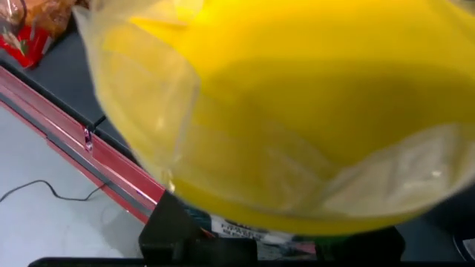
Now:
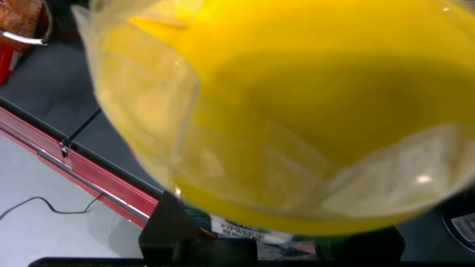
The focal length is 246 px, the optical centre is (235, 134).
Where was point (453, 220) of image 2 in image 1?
[464, 242]
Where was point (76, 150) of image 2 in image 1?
[99, 136]
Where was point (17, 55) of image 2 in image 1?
[50, 40]
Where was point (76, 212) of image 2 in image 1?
[78, 199]
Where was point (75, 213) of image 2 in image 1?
[77, 200]
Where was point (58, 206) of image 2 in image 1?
[60, 191]
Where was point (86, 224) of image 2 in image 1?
[87, 212]
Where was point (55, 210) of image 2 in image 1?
[57, 195]
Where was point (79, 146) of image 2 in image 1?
[102, 133]
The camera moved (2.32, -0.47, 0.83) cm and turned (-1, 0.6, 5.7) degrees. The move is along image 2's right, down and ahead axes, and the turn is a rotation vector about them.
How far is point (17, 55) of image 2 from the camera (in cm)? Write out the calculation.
Same point in image 1: (50, 40)
Lens distortion: small
With the camera's turn undone = (50, 40) rotated by (1, -0.6, -5.7) degrees = (36, 54)
Shift in x = 36 - 17 = 19 px
Pixels from centre = 36 - 235 = -199 px
Depth = (focal length · move right - pixels from centre · move ahead) / shift = (246 · 2.32 - (-199) · 0.83) / 19 = (570.72 - (-165.17)) / 19 = 735.89 / 19 = 38.7 cm
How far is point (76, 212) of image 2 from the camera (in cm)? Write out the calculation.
Same point in image 1: (78, 199)
Lens distortion: small
With the camera's turn undone = (78, 199) rotated by (1, -0.6, -5.7) degrees = (82, 210)
Shift in x = 82 - 76 = 6 px, too small to triangulate
Depth ≈ 118.6 cm
